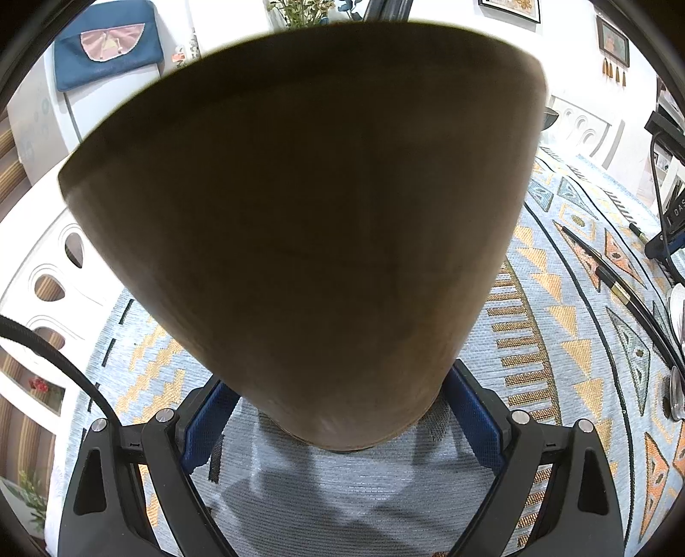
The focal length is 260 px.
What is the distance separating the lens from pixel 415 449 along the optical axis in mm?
96

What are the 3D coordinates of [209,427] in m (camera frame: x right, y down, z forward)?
(-0.046, 0.050, 0.075)

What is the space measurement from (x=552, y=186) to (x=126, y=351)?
0.456 meters

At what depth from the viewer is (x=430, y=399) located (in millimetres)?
93

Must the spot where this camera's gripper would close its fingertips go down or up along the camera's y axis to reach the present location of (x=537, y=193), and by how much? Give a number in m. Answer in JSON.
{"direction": "up", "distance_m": 0.135}

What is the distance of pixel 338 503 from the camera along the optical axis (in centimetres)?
8.3

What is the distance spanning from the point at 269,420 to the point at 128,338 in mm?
139

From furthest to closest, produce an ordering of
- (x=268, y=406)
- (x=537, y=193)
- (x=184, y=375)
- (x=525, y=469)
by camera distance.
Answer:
(x=537, y=193)
(x=184, y=375)
(x=268, y=406)
(x=525, y=469)

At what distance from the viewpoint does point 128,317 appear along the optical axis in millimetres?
168

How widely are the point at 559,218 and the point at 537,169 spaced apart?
146mm

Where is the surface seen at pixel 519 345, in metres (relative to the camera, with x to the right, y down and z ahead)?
(0.099, 0.033, 0.117)

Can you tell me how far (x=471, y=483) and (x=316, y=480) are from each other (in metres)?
0.068

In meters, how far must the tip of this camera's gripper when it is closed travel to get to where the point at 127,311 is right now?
0.186

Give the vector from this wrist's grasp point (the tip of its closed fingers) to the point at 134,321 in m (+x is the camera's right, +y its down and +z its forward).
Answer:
(-0.164, -0.006, 0.034)

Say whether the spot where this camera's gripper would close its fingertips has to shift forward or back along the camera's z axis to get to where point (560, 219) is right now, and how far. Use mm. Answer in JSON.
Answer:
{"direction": "forward", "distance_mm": 52}

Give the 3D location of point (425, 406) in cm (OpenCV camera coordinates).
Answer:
(3.5, 4.9, 9.4)

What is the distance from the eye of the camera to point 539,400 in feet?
0.311

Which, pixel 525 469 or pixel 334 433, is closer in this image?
pixel 525 469

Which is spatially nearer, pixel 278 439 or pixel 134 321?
pixel 278 439

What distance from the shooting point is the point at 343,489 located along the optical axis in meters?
0.088

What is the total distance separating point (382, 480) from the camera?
0.089 m

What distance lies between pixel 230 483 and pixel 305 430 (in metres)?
0.055

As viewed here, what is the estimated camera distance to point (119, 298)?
179 millimetres

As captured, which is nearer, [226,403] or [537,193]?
[226,403]

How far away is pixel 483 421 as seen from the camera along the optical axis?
69mm

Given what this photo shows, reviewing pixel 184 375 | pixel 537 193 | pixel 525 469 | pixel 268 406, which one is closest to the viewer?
pixel 525 469

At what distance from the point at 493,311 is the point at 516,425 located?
8.7 cm
